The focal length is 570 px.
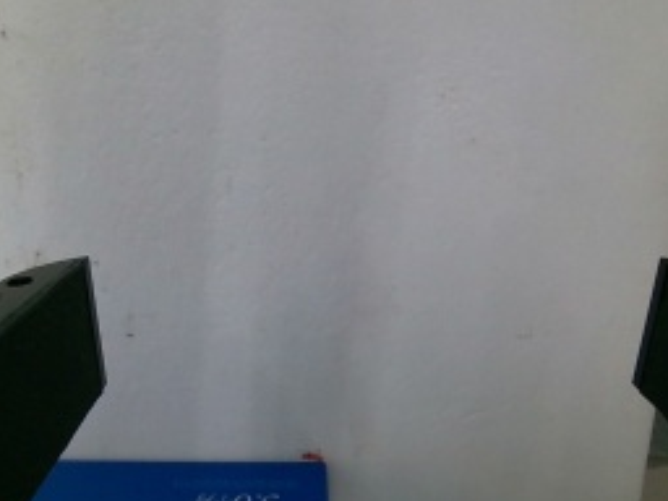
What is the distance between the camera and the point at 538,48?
21.2cm

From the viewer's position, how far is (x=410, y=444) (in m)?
0.240

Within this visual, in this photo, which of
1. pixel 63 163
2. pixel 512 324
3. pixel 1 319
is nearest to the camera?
pixel 1 319

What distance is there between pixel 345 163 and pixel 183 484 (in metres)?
0.141

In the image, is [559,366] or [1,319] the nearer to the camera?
[1,319]

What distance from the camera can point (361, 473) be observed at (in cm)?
24.2

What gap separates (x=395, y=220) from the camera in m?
0.222

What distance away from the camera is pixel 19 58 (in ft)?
0.668

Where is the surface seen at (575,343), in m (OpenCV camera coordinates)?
(0.099, 0.038, 0.235)

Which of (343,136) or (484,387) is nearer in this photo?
(343,136)

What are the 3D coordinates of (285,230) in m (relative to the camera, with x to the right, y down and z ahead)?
(-0.019, -0.007, 0.220)

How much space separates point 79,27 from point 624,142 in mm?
207

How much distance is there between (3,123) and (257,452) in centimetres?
16.3

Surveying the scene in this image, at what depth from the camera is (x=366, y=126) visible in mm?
214

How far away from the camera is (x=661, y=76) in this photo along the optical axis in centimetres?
21.6

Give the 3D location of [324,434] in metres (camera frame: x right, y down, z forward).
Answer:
(-0.004, 0.078, 0.237)

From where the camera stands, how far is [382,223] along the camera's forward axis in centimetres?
22.2

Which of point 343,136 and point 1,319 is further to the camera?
point 343,136

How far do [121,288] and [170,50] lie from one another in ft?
0.303

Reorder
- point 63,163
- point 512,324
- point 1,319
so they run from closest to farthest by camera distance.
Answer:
point 1,319, point 63,163, point 512,324

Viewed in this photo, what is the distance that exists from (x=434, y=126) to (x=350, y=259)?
60mm

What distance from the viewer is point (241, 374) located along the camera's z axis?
0.231m

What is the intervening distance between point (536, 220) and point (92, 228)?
0.173 meters
